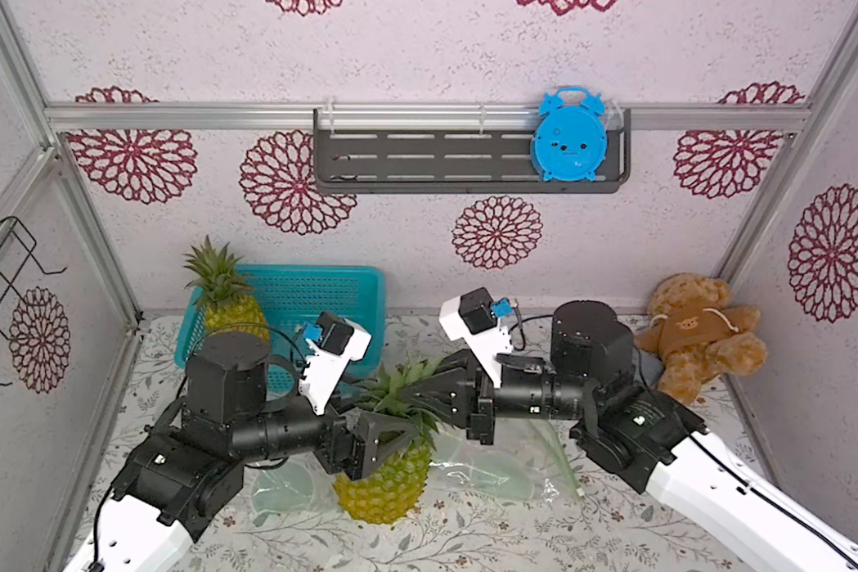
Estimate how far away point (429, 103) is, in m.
0.945
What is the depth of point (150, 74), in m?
0.911
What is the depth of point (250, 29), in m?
0.865
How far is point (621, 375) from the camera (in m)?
0.546
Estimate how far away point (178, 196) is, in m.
1.073
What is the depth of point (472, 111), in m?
0.941
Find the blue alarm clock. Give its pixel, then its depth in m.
(571, 138), 0.902 m
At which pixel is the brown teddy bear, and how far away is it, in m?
(704, 338), 1.075 m
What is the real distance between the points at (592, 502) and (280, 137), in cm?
77.8
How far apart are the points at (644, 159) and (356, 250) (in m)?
0.532
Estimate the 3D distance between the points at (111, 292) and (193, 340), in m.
0.246
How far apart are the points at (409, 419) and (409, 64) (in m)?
0.577
